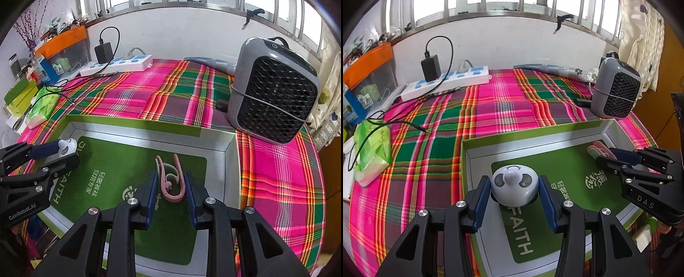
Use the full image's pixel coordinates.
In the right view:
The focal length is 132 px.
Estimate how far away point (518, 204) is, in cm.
10.6
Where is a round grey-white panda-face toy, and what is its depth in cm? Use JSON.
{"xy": [514, 185], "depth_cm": 10.7}
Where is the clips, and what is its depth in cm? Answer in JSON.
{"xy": [598, 146], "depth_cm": 16.1}
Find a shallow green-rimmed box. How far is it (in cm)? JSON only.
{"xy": [534, 130], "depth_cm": 14.8}
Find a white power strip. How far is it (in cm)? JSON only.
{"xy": [449, 81], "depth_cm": 26.2}
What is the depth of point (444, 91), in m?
0.27
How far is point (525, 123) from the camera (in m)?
0.20
